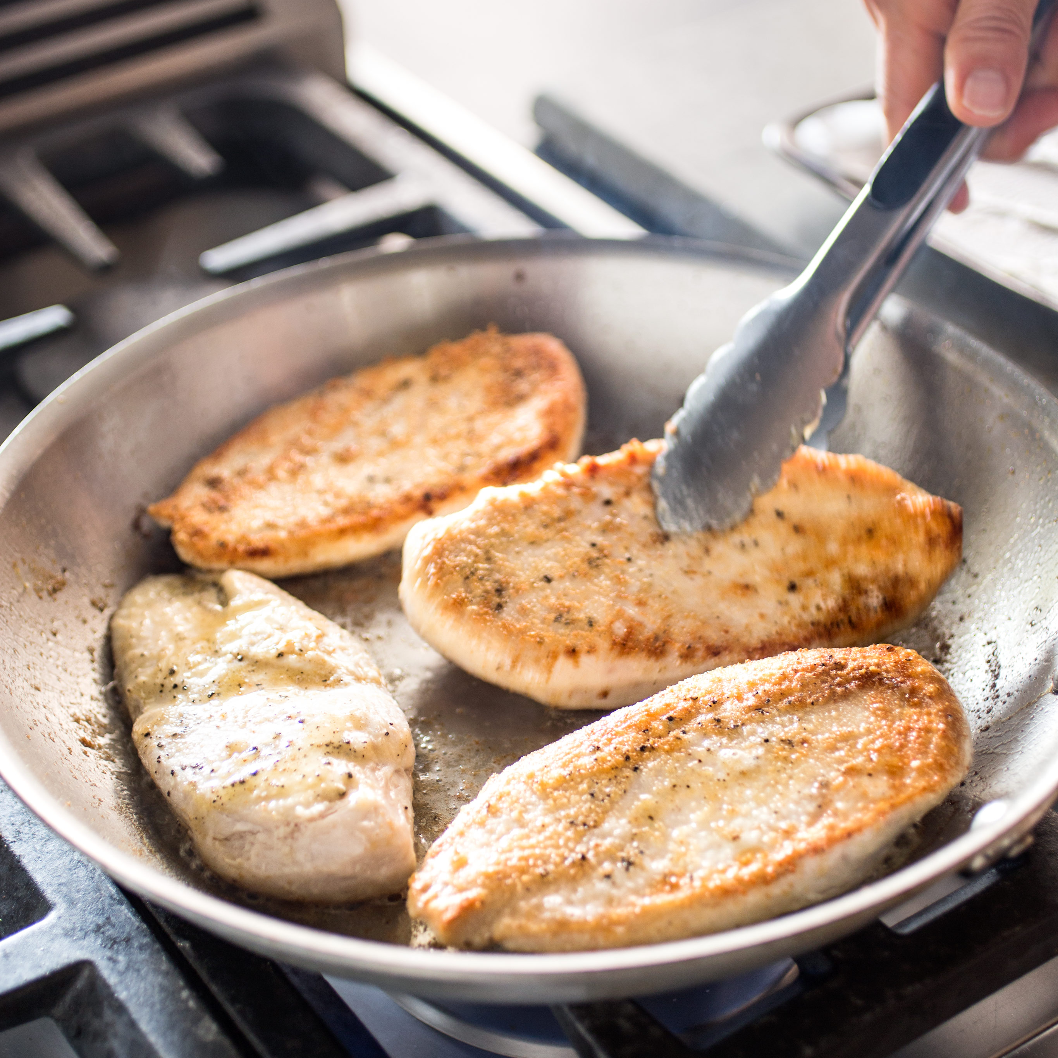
Between the chicken breast located at (658, 589) and the spot at pixel (681, 897), the object deeper in the scene is the chicken breast located at (658, 589).
Measured point to point, the chicken breast located at (658, 589) and the spot at pixel (73, 690) are 6.6 inches apart.
The spot at pixel (958, 856) appears at a camera distance of 13.5 inches.
Comparing the spot at pixel (73, 690) with the spot at pixel (199, 449), the object at greater depth is the spot at pixel (199, 449).
